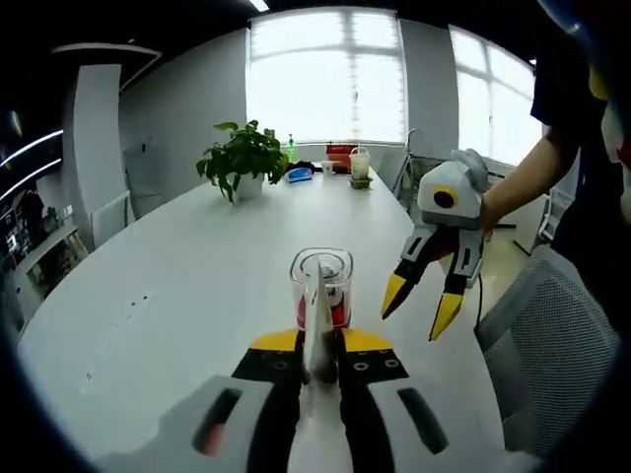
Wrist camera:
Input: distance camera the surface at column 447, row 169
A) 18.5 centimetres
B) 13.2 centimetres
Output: A) 18.5 centimetres
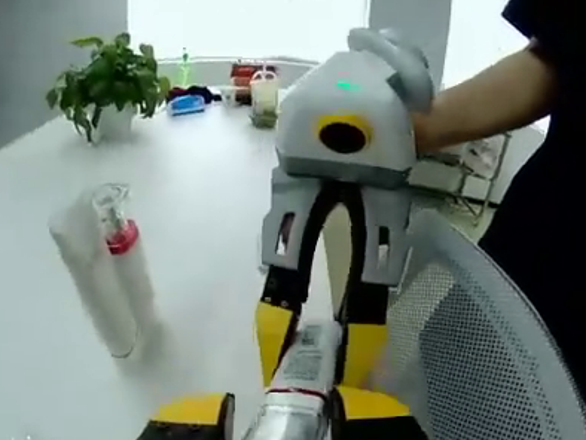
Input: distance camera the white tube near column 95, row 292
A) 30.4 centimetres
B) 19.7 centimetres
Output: B) 19.7 centimetres
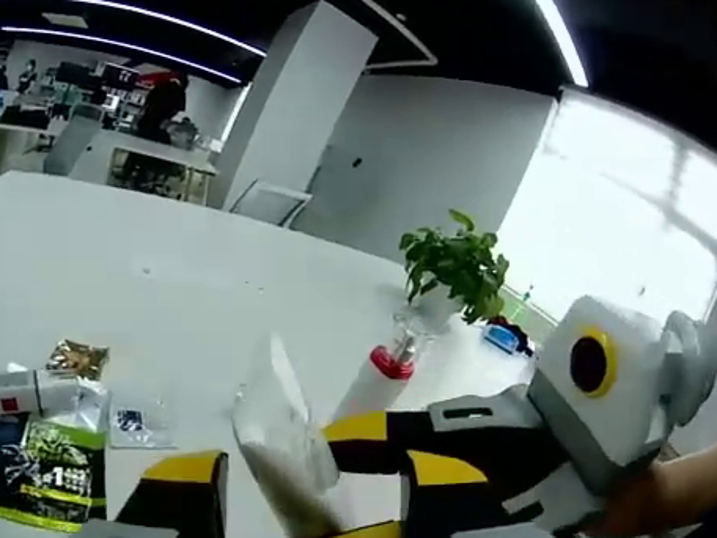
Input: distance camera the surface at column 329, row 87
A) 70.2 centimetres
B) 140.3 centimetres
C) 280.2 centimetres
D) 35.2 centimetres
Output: C) 280.2 centimetres
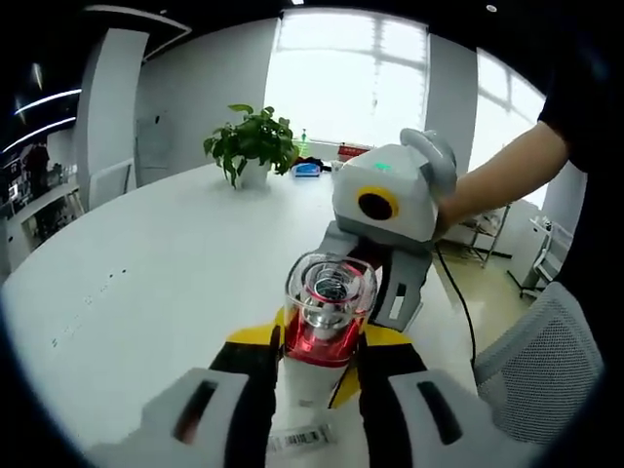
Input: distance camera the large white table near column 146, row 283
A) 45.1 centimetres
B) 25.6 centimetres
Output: B) 25.6 centimetres
